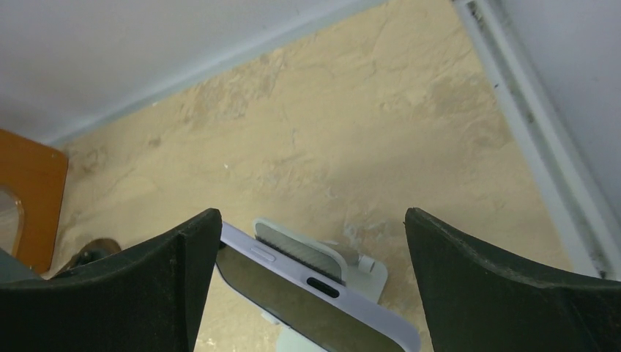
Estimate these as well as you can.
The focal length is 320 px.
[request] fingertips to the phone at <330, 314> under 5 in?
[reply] yes
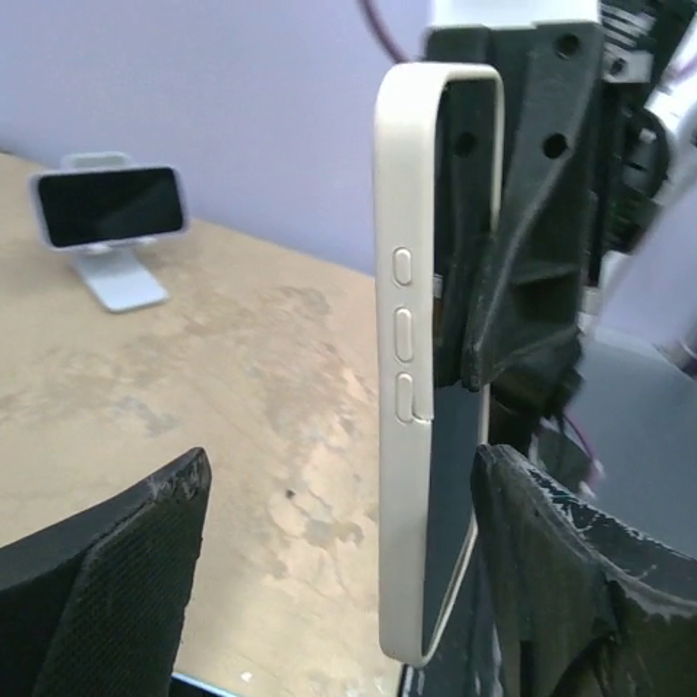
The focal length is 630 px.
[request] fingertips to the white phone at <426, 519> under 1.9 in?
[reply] yes
